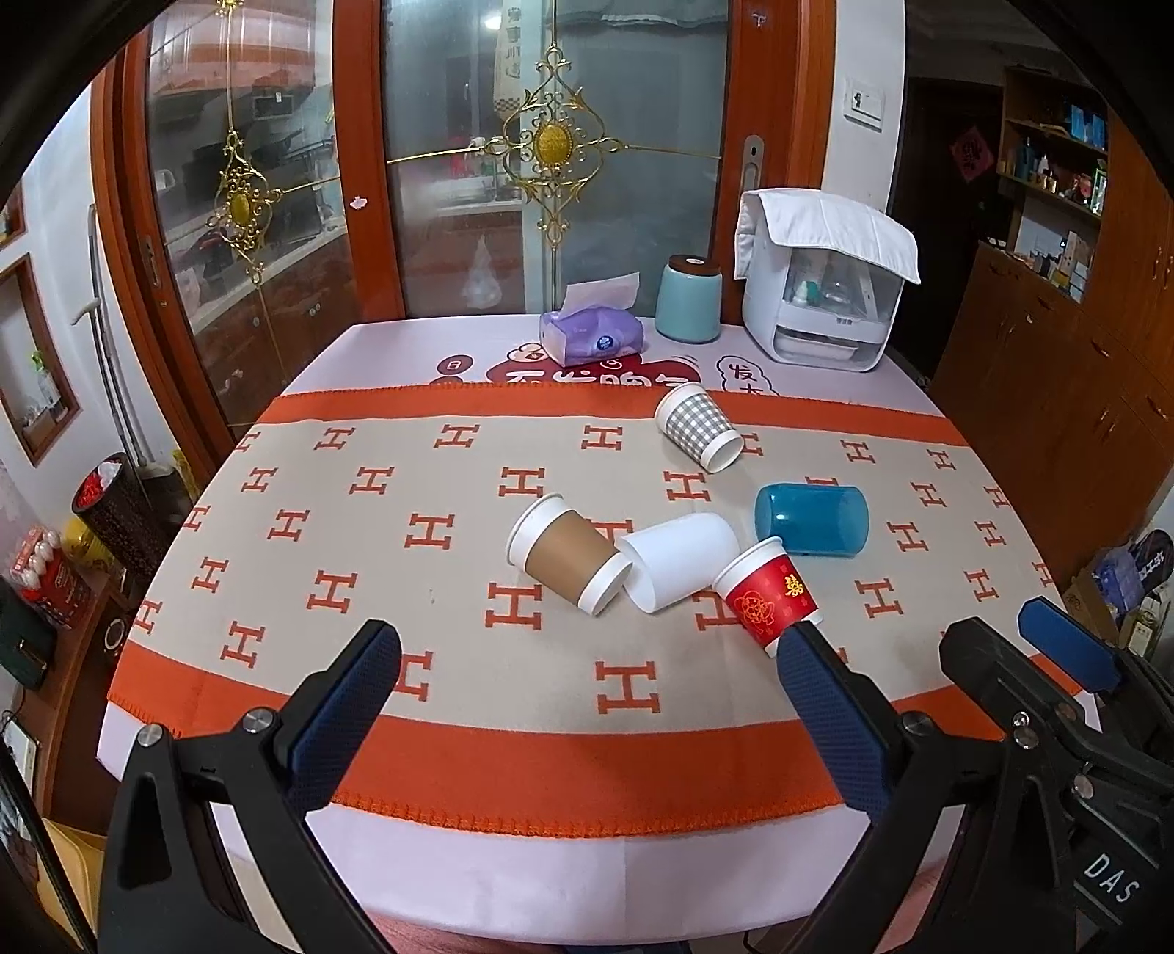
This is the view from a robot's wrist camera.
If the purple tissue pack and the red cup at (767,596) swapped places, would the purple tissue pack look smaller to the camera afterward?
no
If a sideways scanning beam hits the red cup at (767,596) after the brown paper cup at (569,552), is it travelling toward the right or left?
right
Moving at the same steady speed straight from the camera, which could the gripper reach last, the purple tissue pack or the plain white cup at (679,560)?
the purple tissue pack
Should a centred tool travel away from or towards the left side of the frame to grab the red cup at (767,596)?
away from
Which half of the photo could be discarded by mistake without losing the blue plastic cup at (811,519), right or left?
left
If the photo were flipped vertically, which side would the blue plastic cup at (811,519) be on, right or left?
right
